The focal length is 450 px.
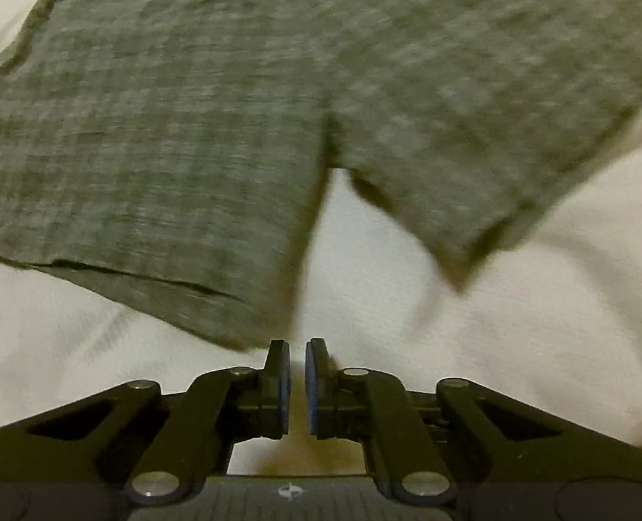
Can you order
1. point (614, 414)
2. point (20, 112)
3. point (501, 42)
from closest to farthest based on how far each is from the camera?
1. point (614, 414)
2. point (501, 42)
3. point (20, 112)

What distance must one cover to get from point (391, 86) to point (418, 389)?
0.124 meters

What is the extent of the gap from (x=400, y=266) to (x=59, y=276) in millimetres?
164

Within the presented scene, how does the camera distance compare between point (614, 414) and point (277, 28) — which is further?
point (277, 28)

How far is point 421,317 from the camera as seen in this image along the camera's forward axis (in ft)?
0.552

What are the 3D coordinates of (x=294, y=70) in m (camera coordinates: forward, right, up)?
(0.196, -0.012, 0.088)

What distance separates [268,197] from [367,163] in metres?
0.043

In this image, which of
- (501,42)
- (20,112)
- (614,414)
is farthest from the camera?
(20,112)

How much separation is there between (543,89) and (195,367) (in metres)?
0.190

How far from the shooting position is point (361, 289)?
0.174 m

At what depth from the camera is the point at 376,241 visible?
17.7 cm

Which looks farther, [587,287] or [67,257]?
[67,257]

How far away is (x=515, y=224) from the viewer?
16.8 cm

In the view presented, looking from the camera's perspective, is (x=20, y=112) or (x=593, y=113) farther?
(x=20, y=112)

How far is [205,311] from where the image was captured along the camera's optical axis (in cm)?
18.1

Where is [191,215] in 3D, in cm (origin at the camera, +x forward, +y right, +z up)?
(19.0, -5.6, 2.0)

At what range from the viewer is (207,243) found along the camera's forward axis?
0.608 ft

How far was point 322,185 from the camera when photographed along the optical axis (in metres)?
0.185

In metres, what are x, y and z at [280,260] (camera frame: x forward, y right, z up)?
(0.180, -0.016, 0.000)

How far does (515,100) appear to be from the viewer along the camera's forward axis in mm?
169

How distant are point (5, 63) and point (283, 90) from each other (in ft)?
0.734

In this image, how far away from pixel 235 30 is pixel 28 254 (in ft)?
0.539

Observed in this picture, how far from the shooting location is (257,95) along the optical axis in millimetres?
196
